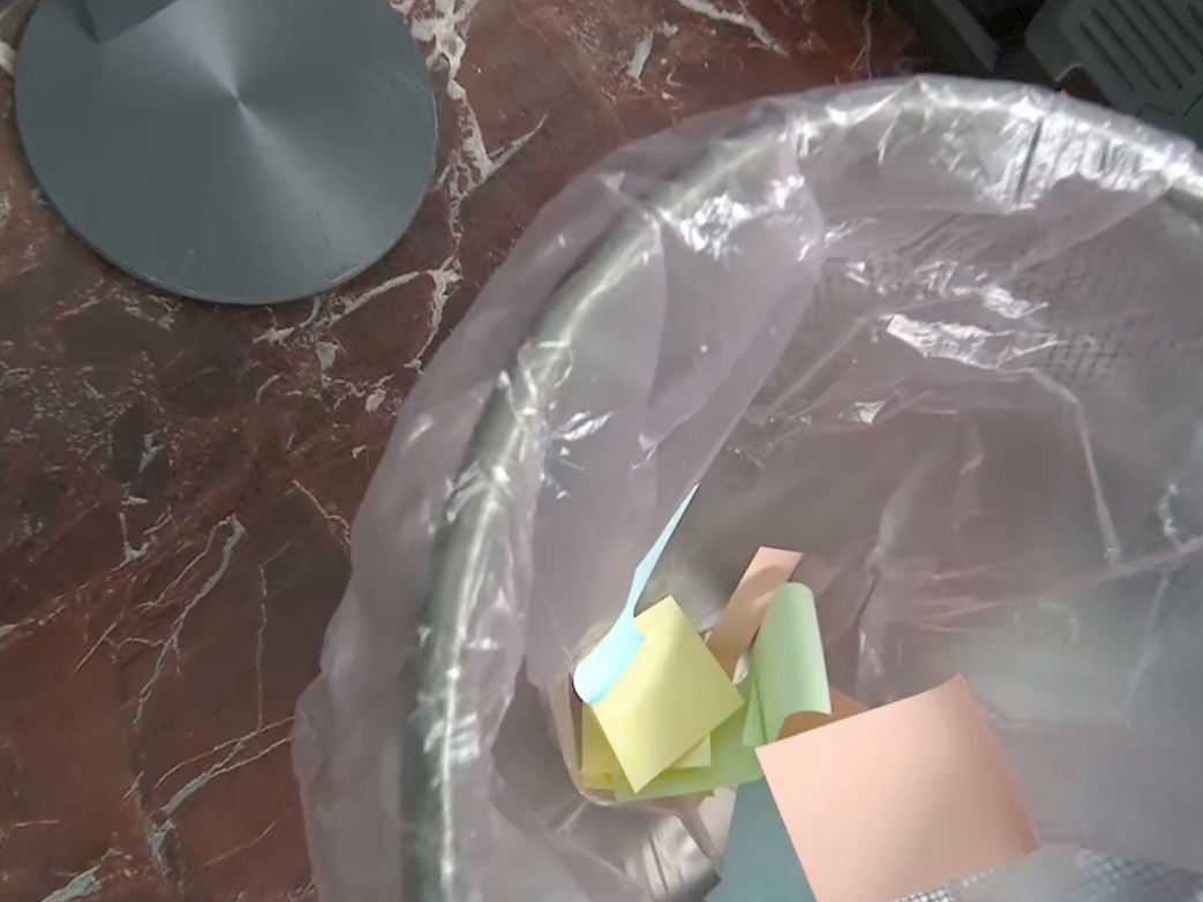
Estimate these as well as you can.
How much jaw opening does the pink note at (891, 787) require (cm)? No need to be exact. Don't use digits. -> seven centimetres
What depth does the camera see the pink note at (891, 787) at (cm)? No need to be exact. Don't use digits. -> twenty-six centimetres
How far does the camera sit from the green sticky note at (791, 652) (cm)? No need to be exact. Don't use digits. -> twenty-nine centimetres
